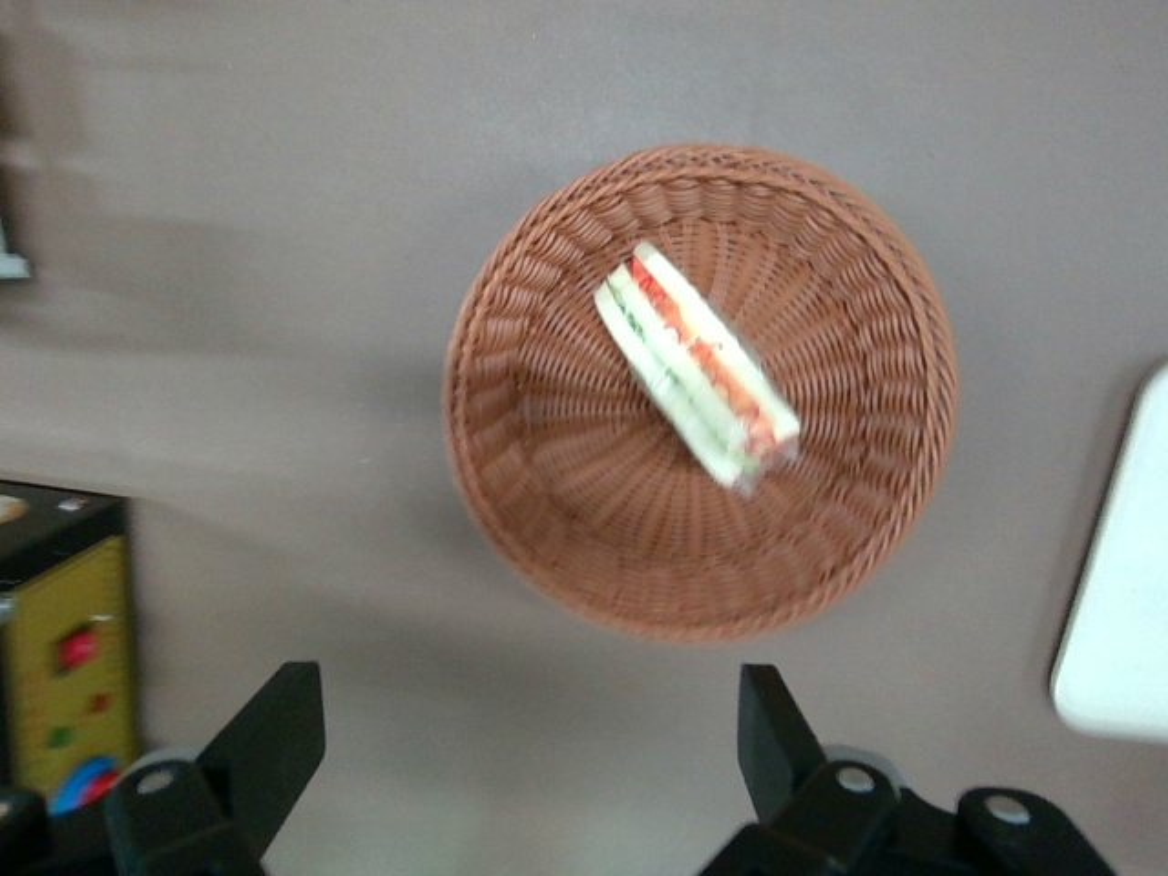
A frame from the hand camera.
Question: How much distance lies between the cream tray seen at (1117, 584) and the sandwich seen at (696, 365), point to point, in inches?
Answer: 13.9

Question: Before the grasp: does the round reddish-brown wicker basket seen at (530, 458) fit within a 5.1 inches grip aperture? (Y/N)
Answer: N.

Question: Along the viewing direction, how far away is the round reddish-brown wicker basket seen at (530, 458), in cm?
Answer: 46.5

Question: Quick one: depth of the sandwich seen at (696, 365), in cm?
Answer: 35.8

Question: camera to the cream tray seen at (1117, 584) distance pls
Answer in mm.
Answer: 476

